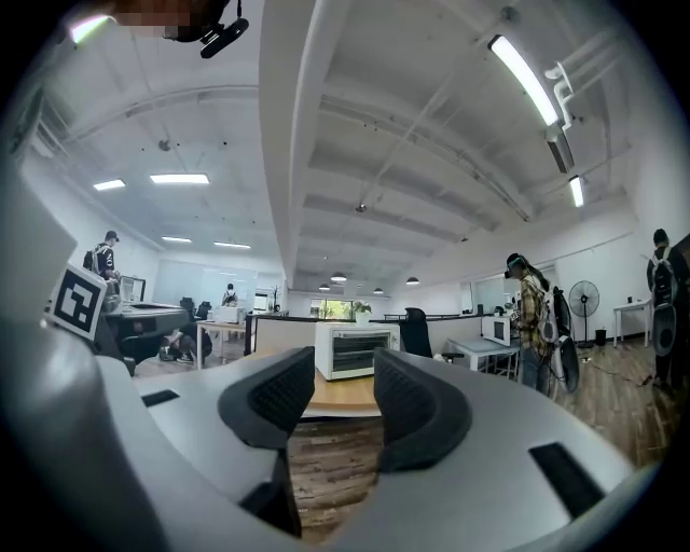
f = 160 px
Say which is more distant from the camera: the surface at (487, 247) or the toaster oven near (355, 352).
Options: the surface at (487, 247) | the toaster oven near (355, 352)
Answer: the surface at (487, 247)
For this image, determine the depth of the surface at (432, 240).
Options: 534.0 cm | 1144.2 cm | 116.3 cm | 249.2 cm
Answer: 534.0 cm
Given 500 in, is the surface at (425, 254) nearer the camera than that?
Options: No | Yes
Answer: Yes
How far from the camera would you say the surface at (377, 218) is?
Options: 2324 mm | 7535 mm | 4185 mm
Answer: 4185 mm
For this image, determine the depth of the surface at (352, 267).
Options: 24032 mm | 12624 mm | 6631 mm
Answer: 6631 mm
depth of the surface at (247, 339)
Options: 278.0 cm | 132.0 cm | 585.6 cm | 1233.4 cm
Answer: 132.0 cm
